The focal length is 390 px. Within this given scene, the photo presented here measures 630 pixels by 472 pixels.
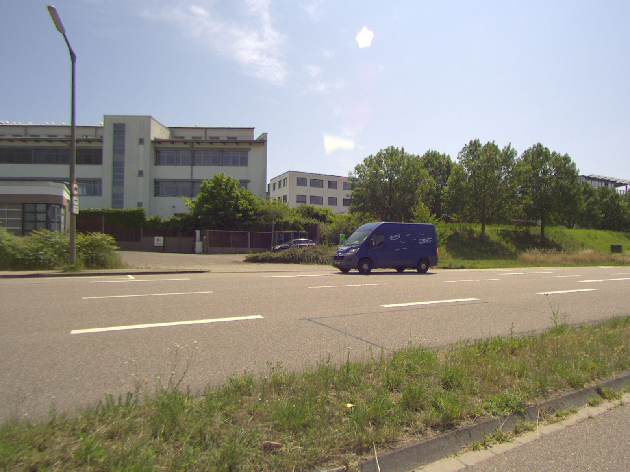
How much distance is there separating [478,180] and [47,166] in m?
53.1

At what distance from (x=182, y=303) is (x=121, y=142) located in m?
54.5

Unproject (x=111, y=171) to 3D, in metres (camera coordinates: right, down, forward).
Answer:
(-26.01, -7.99, 50.68)

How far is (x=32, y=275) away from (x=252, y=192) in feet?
92.2

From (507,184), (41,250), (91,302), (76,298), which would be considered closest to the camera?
(91,302)

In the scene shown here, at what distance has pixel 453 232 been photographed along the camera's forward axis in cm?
3934

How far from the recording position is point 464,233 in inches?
1553

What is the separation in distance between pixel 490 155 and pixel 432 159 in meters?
11.8

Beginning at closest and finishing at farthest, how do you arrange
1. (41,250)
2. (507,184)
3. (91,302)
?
(91,302) → (41,250) → (507,184)

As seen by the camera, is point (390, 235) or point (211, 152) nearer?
point (390, 235)

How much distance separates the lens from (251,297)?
9.15 metres

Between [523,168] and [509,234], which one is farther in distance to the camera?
[509,234]

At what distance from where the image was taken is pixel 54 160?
52.1 metres

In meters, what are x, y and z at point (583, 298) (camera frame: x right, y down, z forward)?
(7.12, 1.58, 10.00)

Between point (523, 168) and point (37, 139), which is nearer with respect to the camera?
point (523, 168)

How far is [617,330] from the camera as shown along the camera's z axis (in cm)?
555

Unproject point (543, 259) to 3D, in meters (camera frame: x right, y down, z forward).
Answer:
(17.81, 1.78, 29.49)

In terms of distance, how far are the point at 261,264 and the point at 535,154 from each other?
38.0 metres

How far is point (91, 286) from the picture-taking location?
10.8 meters

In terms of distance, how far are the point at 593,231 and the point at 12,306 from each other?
6290 centimetres

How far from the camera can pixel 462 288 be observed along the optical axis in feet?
37.6

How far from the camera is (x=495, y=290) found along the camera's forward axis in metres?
11.3

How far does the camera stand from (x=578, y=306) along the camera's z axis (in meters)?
8.44
